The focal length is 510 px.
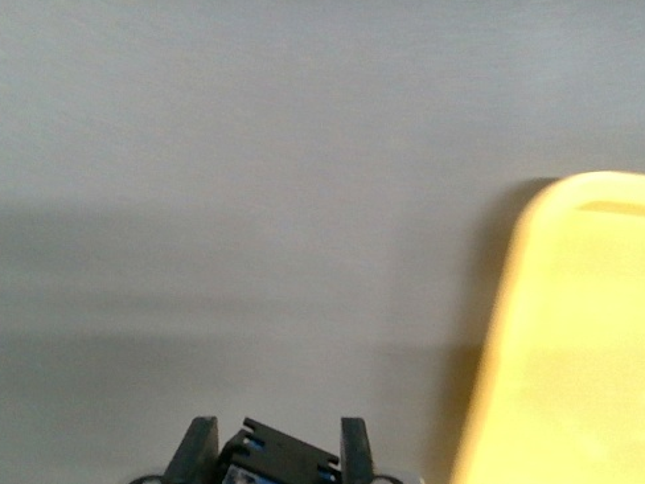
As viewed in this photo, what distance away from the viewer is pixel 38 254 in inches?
11.03

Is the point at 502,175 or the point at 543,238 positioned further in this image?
the point at 502,175

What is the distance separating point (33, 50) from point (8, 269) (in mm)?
119

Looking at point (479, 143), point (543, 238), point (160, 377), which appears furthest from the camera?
point (160, 377)

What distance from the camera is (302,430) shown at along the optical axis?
12.54 inches

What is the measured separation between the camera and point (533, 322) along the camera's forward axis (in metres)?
0.308

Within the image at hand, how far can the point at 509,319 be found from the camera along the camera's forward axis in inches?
10.89

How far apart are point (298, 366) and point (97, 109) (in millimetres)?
183

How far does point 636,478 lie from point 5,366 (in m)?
0.415

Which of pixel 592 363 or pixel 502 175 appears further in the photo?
pixel 592 363

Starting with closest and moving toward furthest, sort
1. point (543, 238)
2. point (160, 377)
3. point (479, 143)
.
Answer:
1. point (543, 238)
2. point (479, 143)
3. point (160, 377)

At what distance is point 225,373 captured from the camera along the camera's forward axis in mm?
306

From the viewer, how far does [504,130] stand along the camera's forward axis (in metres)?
0.282

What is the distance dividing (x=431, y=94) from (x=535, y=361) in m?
0.172

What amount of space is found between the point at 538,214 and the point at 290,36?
153 millimetres

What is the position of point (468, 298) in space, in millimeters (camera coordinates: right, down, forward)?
(86, 34, 304)

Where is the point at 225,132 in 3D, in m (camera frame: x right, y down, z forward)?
(-0.052, -0.057, 0.272)

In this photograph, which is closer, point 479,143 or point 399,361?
point 479,143

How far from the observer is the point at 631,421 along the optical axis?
1.087 ft

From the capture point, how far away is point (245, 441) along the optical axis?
14.5cm

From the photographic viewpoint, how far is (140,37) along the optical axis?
0.845ft

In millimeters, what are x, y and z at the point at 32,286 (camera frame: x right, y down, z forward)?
(-166, 25, 284)

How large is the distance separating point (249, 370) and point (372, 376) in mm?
76
